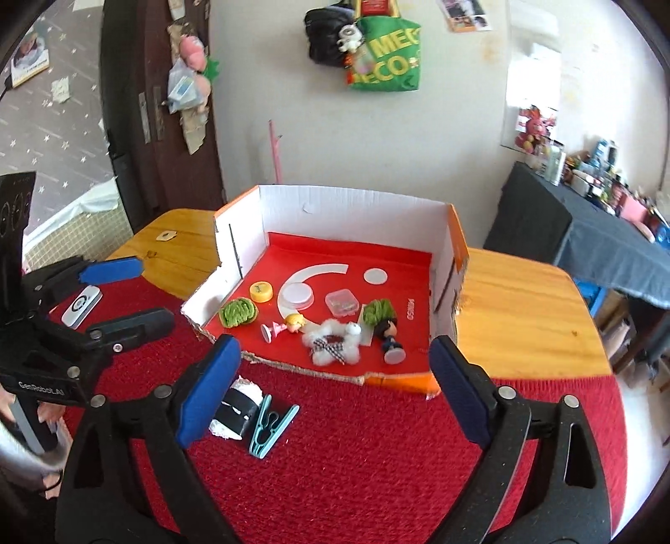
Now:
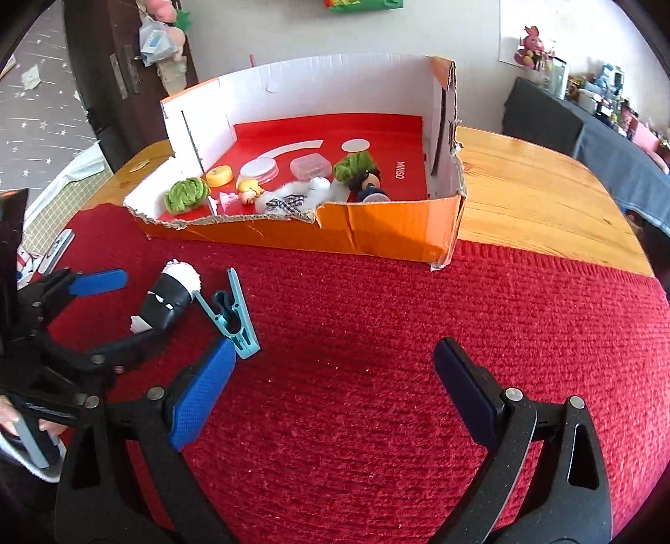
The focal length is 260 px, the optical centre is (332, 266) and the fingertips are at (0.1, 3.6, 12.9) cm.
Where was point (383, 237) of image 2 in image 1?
[401, 385]
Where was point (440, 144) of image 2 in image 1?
[444, 294]
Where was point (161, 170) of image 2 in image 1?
[211, 279]
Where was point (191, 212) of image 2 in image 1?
[240, 327]
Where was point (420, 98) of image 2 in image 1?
[432, 239]
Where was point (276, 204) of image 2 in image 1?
[323, 346]
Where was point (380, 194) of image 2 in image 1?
[399, 350]
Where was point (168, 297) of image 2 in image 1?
[243, 410]
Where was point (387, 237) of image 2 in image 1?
[402, 386]
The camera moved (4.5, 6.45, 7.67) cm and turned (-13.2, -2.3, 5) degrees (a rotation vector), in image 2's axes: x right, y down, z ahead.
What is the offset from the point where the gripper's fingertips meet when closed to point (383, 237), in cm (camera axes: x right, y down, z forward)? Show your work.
Match in image 1: (401, 385)
Lens distortion: too large to triangulate
Depth by eye ≈ 13.7 cm
Right of the camera = (x - centre x) × depth / focal length = (383 - 332) × 13.7 / 260 = 2.7 cm
Down from the camera = (y - centre y) × depth / focal length = (237 - 266) × 13.7 / 260 = -1.5 cm
Offset = (right, down, depth) - fingertips = (2.7, -1.5, 13.7) - (0.1, 3.6, 12.9) = (2.6, -5.1, 0.8) cm
Would the fingertips close on that exact spot? no
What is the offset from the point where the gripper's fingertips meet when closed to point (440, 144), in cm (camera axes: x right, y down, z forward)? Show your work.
Match in image 1: (444, 294)
Lens distortion: too large to triangulate
Depth by eye ≈ 19.8 cm
Right of the camera ≈ 9.6 cm
Down from the camera ≈ -10.8 cm
Offset = (right, down, depth) - fingertips = (9.6, -10.8, 19.8) - (0.1, 3.6, 12.9) = (9.5, -14.4, 6.9) cm
Would the fingertips close on that exact spot? no
